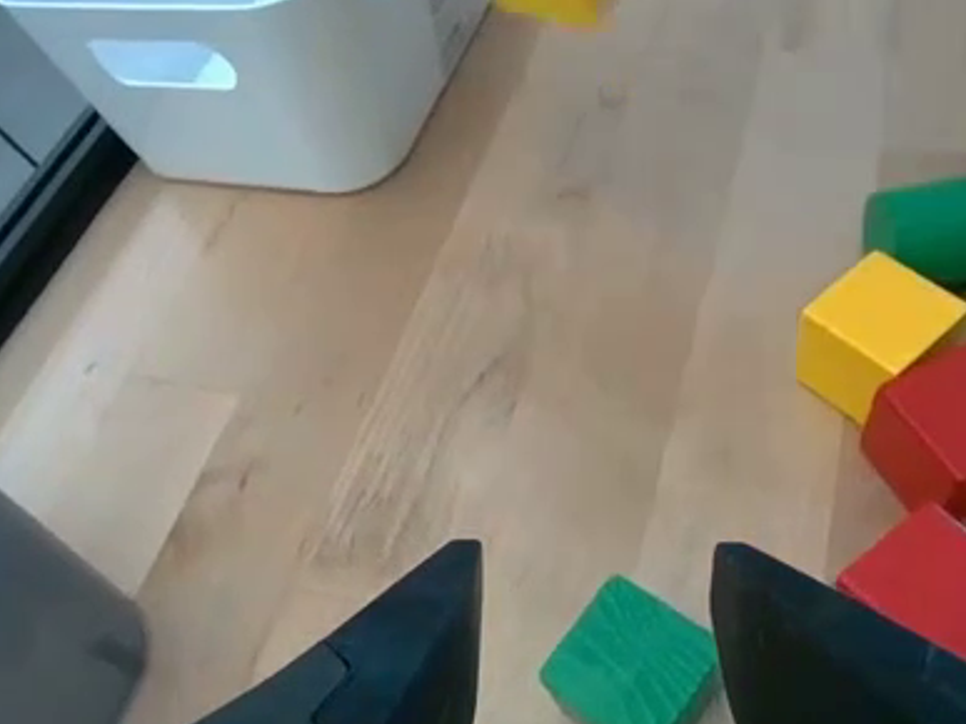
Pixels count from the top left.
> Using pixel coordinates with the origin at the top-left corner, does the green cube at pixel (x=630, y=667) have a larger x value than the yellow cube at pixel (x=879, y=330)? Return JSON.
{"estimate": "no"}
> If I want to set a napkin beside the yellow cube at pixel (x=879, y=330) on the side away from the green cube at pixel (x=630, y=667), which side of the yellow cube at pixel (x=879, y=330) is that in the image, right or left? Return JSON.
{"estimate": "right"}
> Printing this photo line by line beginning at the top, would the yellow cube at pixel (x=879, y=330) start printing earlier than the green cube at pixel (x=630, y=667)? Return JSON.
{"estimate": "yes"}
